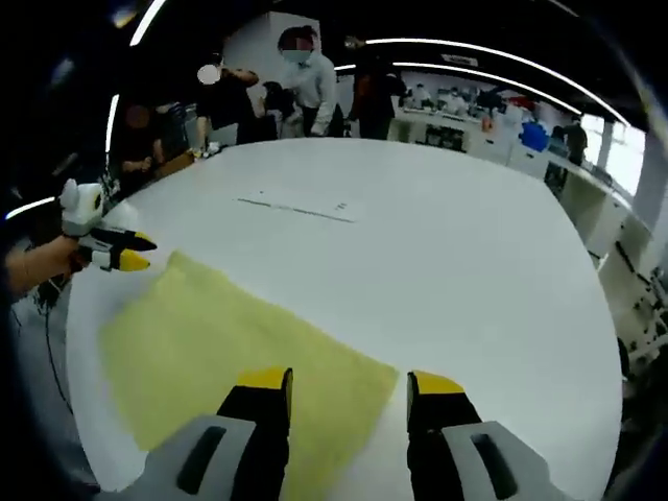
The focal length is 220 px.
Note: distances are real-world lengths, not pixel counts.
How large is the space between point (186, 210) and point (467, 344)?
1.971 feet

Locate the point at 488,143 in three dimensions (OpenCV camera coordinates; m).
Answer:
(1.259, -1.072, 1.398)

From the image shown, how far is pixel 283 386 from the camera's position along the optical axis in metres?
0.082

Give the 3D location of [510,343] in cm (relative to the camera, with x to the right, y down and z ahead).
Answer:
(15.1, 7.0, 15.0)

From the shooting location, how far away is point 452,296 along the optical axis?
0.196m

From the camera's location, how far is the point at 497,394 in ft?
0.401

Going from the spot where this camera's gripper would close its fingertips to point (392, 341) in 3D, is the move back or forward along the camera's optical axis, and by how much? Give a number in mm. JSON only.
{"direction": "forward", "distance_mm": 44}

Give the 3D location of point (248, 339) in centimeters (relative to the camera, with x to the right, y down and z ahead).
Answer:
(-8.7, 6.7, 18.1)

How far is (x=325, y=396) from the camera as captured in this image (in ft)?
0.470

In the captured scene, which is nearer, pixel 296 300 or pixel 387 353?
pixel 387 353

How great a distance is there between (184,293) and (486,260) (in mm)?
377

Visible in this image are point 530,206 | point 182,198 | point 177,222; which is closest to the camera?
point 530,206

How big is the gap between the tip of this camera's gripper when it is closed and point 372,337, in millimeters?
51

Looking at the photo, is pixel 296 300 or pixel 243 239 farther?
pixel 243 239

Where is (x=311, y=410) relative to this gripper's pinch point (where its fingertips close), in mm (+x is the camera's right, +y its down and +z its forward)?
(-35, 49, 8)

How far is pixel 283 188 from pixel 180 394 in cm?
39.7

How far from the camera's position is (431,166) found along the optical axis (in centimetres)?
45.0

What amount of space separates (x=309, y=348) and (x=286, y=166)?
1.689ft

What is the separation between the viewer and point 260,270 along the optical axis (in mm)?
247

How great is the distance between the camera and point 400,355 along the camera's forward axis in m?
0.162

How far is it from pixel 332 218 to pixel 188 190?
59.2 cm

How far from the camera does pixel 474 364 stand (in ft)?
0.476

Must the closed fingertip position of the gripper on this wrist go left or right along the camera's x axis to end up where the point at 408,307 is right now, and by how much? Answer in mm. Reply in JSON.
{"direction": "right", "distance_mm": 48}

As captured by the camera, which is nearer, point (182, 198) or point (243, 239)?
point (243, 239)

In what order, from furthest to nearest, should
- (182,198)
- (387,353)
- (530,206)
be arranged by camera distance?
(182,198)
(530,206)
(387,353)

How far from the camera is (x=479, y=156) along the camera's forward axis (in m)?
1.516

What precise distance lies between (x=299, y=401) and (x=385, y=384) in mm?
66
